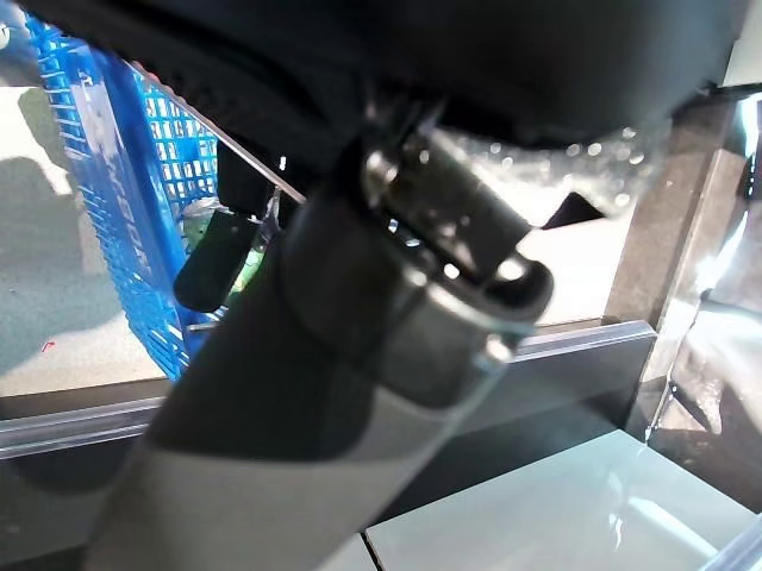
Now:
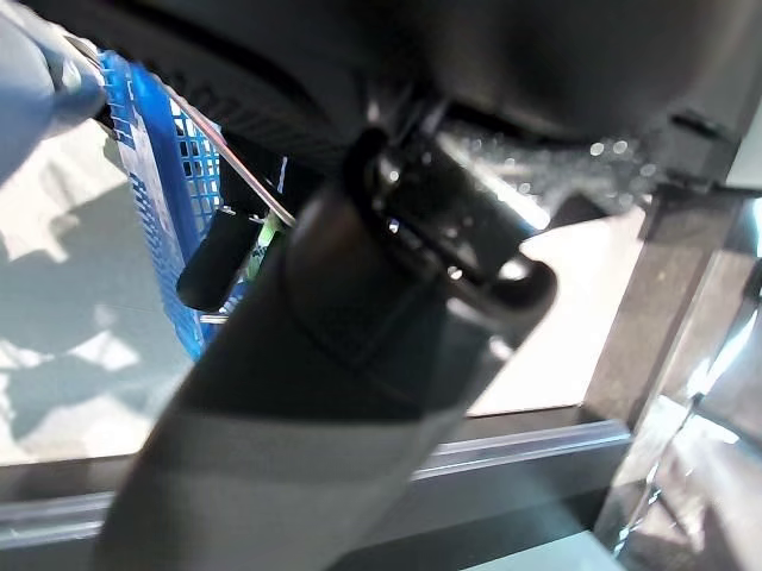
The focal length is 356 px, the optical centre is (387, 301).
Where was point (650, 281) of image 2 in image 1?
[659, 190]
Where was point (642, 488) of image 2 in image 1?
[662, 386]
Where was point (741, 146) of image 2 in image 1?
[733, 49]
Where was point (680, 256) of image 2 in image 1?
[684, 162]
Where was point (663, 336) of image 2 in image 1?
[676, 235]
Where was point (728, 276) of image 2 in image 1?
[727, 174]
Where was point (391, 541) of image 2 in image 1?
[470, 433]
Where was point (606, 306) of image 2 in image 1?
[622, 218]
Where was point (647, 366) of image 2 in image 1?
[663, 266]
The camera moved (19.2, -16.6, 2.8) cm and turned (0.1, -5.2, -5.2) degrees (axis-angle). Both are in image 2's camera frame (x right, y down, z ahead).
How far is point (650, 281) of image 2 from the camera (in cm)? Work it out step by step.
Same point in image 1: (659, 190)
Lens distortion: small
With the camera's turn undone = (659, 190) rotated by (-0.1, 5.2, 5.2) degrees = (724, 210)
Disparity in x = 724 - 650 = 74 px
Pixels from centre = 724 - 387 = 337 px
Depth = (focal length × move right - pixels from centre × move ahead) / disparity = (356 × 19.2 - 337 × 2.8) / 74 = (6835.2 - 943.6) / 74 = 5891.6 / 74 = 79.6 cm
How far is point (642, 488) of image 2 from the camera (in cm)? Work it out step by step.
Same point in image 1: (662, 386)
Lens distortion: small
With the camera's turn undone = (662, 386) rotated by (-0.1, 5.2, 5.2) degrees = (708, 421)
Disparity in y = 421 - 488 = -67 px
Pixels from centre = 421 - 301 = 120 px
Depth = (focal length × move down - pixels from centre × move ahead) / disparity = (356 × (-16.6) - 120 × 2.8) / (-67) = (-5909.6 - 336) / (-67) = -6245.6 / (-67) = 93.2 cm
